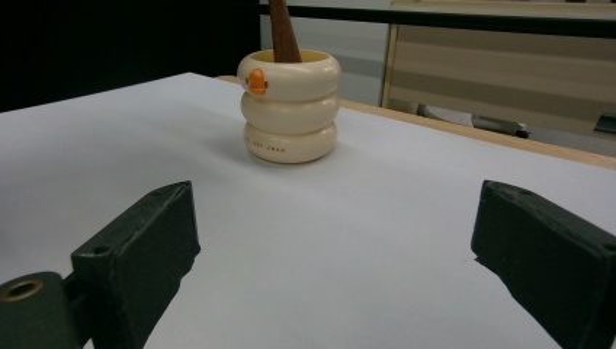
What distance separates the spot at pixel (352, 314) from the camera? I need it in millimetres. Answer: 178 millimetres.
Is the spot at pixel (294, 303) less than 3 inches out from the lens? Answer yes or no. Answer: No.
